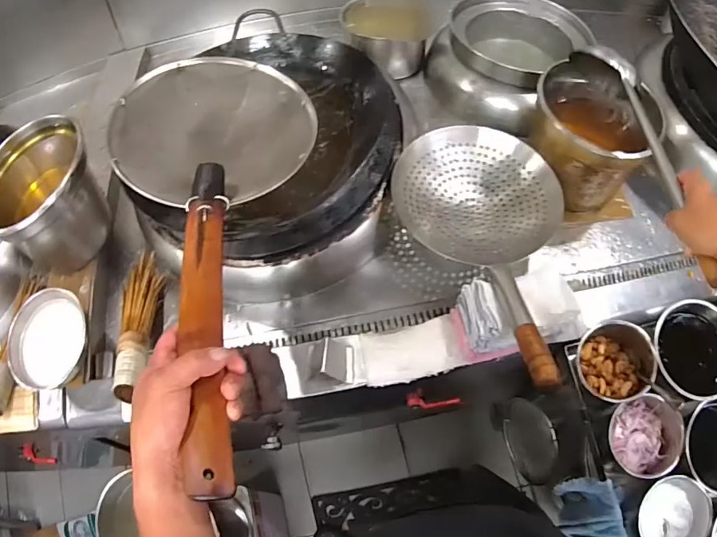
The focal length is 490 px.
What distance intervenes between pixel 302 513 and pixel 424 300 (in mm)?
885

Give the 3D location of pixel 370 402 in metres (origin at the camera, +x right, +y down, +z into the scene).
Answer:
(0.024, 0.341, 1.232)

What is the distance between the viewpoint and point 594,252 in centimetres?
83.2

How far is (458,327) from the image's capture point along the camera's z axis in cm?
68.9

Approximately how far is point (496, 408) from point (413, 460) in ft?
0.978

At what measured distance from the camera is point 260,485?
4.454ft

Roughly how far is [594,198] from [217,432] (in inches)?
28.70

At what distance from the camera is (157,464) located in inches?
13.46

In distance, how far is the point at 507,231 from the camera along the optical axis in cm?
78.6

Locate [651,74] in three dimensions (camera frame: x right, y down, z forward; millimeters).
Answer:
(671, -471, 944)

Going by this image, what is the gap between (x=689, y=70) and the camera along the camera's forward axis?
84.1 cm

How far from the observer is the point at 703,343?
0.616 m

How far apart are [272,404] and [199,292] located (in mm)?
242

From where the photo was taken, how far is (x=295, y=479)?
4.499 feet

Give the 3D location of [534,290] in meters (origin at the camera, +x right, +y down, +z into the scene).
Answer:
(0.246, 0.031, 0.659)

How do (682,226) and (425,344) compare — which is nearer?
(682,226)

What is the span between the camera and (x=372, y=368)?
27.20 inches

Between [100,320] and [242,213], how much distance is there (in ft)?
1.181

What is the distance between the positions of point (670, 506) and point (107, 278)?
1.018 meters
